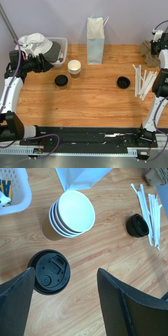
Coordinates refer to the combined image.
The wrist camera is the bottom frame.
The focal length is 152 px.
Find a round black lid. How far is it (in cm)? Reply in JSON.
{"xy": [49, 272], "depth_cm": 28.3}
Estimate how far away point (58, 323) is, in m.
0.381
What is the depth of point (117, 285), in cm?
9.8
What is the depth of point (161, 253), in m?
0.668
